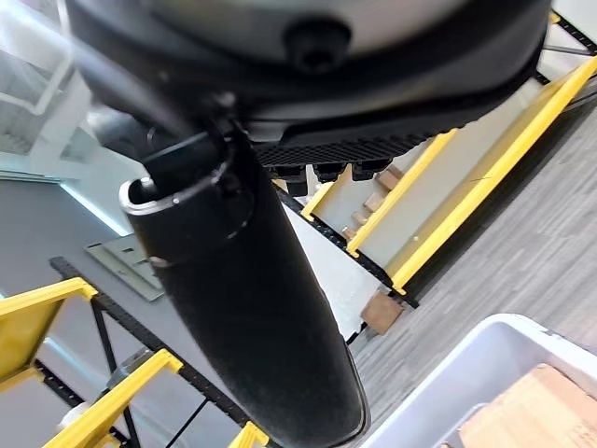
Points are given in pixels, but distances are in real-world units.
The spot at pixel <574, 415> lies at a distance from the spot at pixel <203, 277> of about 56.8 cm.
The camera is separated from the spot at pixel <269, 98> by 4.9 cm.
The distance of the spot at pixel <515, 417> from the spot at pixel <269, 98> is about 61.2 cm.
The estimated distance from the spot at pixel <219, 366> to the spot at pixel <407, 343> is 165.0 cm.
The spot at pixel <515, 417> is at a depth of 43.5 cm.
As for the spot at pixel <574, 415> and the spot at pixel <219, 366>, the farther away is the spot at pixel <574, 415>.
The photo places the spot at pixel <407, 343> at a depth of 149.2 cm.
